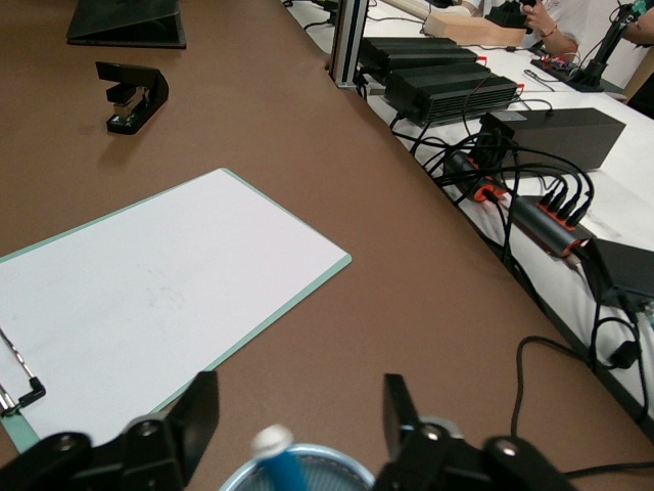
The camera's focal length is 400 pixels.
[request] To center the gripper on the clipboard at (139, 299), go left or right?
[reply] Left, no doubt.
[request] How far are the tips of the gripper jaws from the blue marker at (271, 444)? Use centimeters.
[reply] About 4.8 centimeters from the blue marker at (271, 444).
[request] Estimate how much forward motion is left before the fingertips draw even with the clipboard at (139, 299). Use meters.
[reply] 0.189 meters ahead.
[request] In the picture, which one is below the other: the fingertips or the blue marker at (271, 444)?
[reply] In the picture, the blue marker at (271, 444) is below the fingertips.
